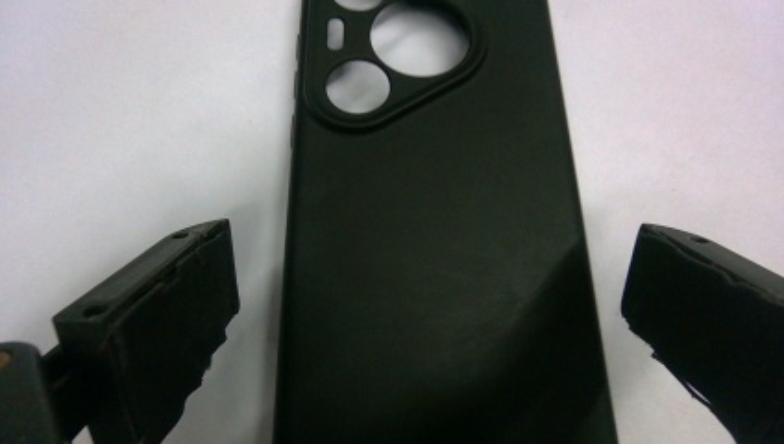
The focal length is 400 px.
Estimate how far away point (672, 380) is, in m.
0.10
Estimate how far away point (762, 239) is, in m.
0.11
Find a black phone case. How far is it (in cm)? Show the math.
Pixel: (435, 278)
Edge pixels: (289, 222), (581, 222)
Apparent size = 581 - 289 = 292 px
True size ~ 7.4 cm
Depth = focal length * true size / apparent size = 400 * 7.4 / 292 = 10.1 cm
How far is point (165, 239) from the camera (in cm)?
7.8
